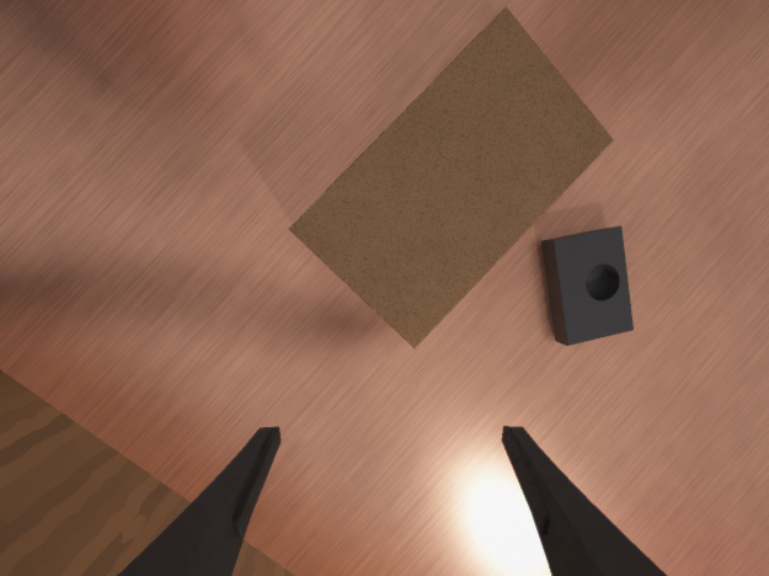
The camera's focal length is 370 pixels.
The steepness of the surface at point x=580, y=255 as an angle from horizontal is 0°.
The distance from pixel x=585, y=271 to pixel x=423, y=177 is 13 cm.
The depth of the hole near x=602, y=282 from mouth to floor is 1 cm.
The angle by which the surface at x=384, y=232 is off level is 0°.
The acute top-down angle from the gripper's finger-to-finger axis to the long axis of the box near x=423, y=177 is 46°.
